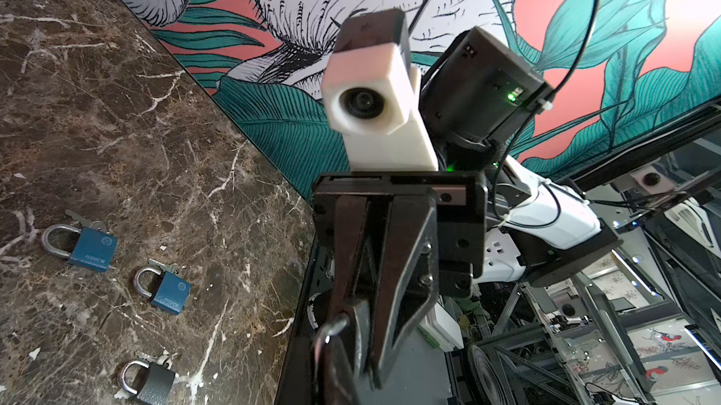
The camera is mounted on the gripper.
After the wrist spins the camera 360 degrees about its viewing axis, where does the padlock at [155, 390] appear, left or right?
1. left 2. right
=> 1. left
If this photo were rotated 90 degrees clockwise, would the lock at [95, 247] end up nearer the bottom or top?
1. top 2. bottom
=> 1. top
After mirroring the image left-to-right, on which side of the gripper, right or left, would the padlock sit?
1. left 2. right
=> 2. right
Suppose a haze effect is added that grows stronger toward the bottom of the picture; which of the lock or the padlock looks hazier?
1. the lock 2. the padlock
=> 2. the padlock
